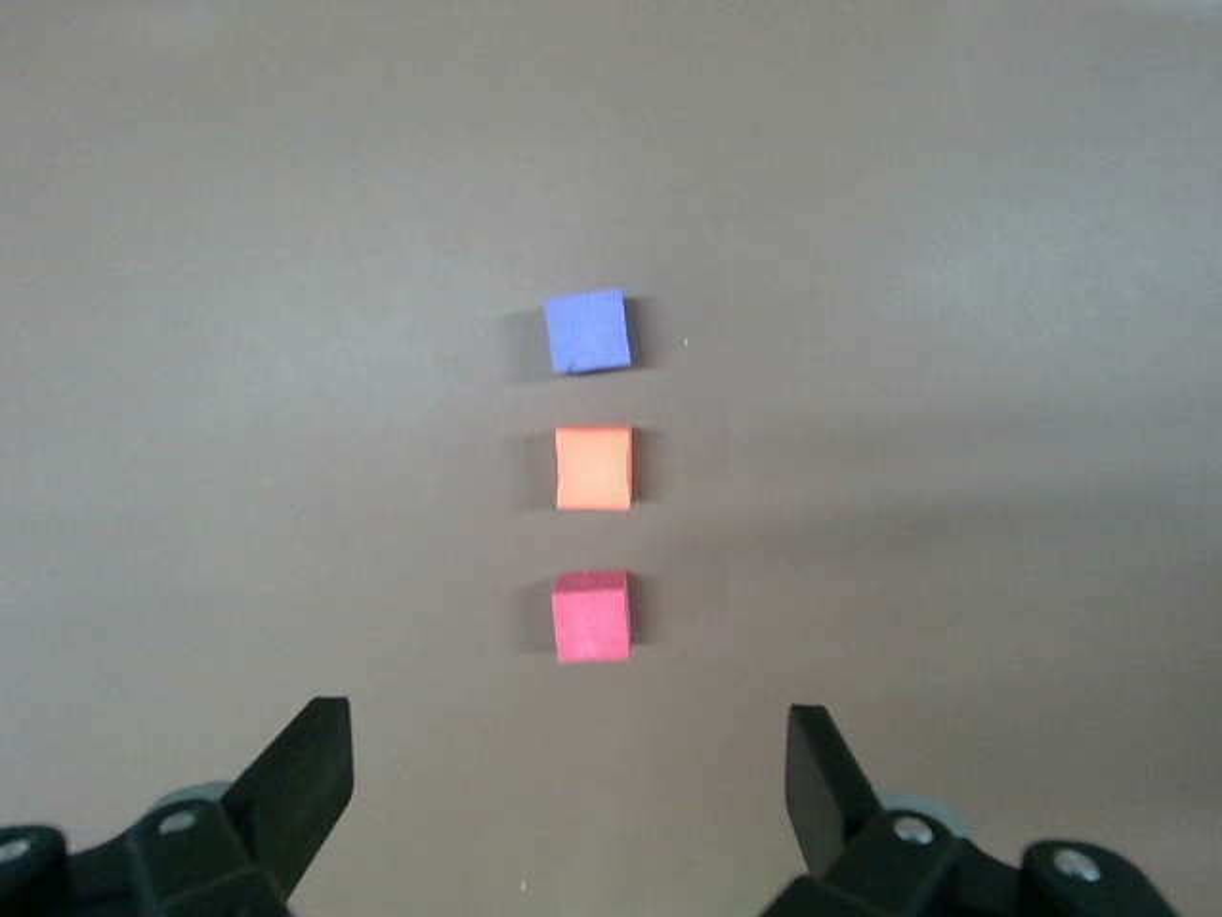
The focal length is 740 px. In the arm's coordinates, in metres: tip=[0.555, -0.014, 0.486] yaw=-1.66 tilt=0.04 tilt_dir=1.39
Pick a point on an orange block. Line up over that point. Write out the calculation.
Orange block: pixel (592, 453)
Where the gripper would land: (624, 498)
Error right in the image ≈ -0.024 m
Error up in the image ≈ 0.037 m
Image right, in the arm's axes = (cos(yaw), sin(yaw)) = (cos(-1.66), sin(-1.66)) = (-0.089, -0.996)
Image up, in the arm's axes = (-sin(yaw), cos(yaw)) = (0.996, -0.089)
Move = error right × image right + error up × image up = -0.024 × (-0.089, -0.996) + 0.037 × (0.996, -0.089) = (0.039, 0.021) m
Goal = tip + move = (0.555, -0.014) + (0.039, 0.021) = (0.594, 0.007) m
Length of the move = √(0.039² + 0.021²) = 0.044 m
Lined up to begin with (within 0.02 m)? 0.044 ≥ 0.02, so no
